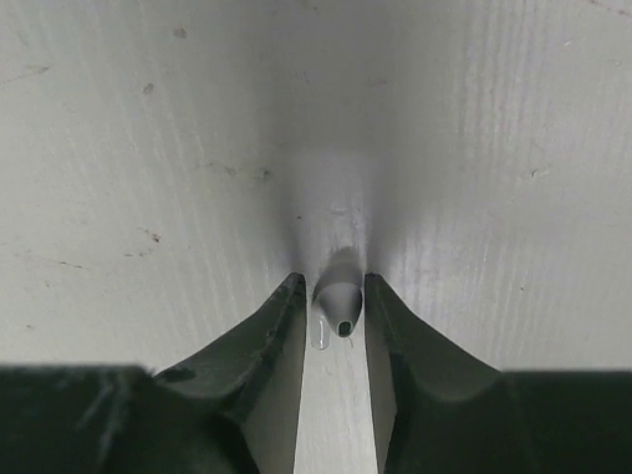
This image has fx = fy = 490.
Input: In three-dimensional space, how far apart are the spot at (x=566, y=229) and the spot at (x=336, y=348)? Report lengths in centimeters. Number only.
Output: 8.6
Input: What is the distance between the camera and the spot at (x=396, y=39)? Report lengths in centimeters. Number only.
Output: 10.6
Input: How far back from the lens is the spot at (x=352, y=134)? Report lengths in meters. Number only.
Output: 0.121
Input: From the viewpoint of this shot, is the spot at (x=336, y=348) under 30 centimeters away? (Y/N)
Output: Y.
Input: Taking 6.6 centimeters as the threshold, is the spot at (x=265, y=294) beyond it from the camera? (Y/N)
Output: Y.
